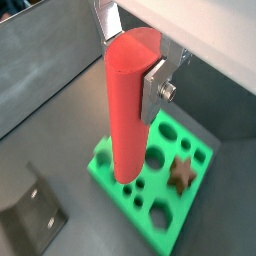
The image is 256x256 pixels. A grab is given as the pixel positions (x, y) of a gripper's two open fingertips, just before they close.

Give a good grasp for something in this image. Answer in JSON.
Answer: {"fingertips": [[165, 162], [193, 192]]}

